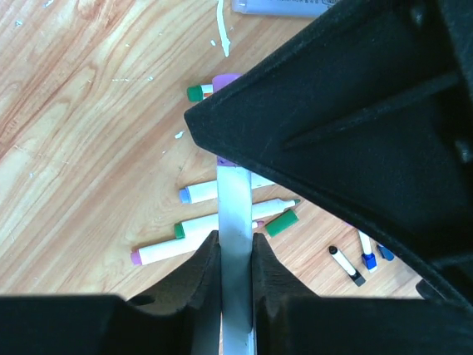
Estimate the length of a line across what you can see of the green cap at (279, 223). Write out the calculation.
Real size: about 3.0 cm
Endpoints: (267, 232), (295, 214)
Size in pixels = sqrt((295 - 267)^2 + (232 - 214)^2) = 33 px
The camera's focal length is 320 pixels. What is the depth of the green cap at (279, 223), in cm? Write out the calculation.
Distance from the camera = focal length * real size / size in pixels = 320 * 3.0 / 33 = 29.1 cm
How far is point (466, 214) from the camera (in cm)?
7.6
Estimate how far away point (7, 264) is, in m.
0.22
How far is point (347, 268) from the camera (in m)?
0.39
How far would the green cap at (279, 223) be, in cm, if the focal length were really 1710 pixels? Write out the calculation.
Distance from the camera = focal length * real size / size in pixels = 1710 * 3.0 / 33 = 155.5 cm
